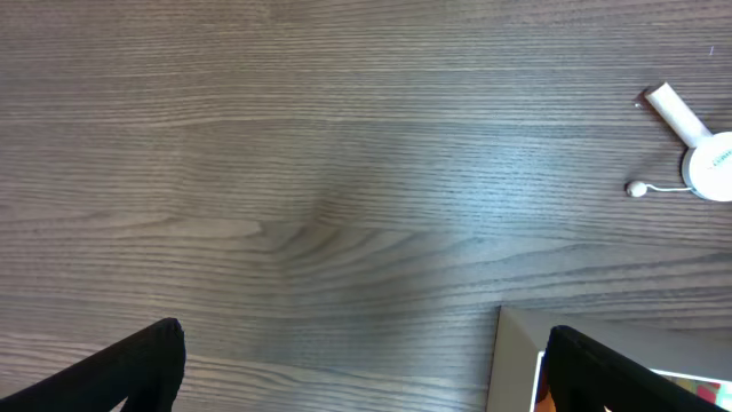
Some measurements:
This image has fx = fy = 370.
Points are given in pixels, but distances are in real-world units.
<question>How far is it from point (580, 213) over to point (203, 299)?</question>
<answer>About 32.5 cm apart.</answer>
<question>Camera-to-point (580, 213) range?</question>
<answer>29.1 cm, roughly.</answer>
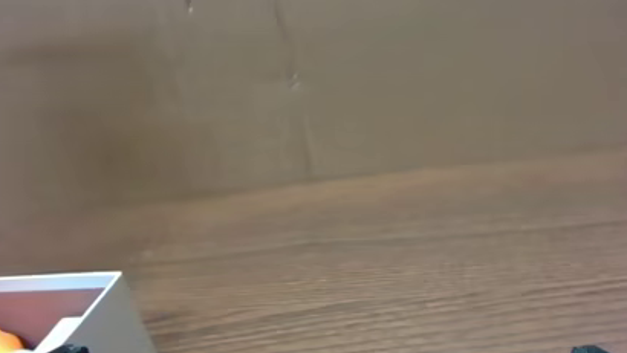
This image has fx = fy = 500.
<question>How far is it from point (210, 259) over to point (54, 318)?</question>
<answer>About 17.2 cm apart.</answer>
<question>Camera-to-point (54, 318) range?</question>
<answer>37.3 cm, roughly.</answer>
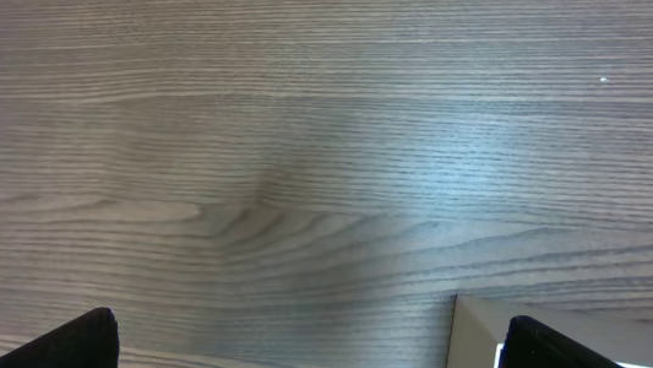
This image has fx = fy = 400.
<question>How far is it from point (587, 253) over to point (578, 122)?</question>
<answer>About 9.6 cm apart.</answer>
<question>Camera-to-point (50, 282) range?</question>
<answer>32.9 cm, roughly.</answer>
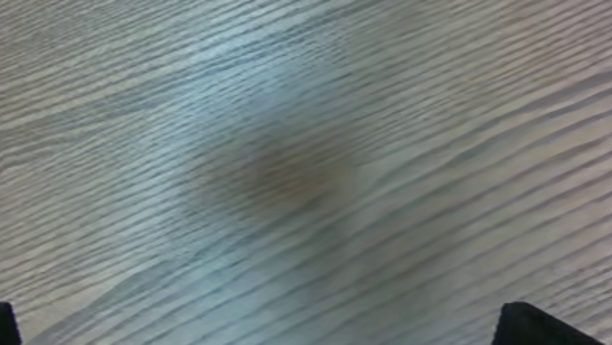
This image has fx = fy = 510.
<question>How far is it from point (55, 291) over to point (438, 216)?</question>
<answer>About 21.5 cm apart.</answer>
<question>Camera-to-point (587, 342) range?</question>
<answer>8.1 cm, roughly.</answer>
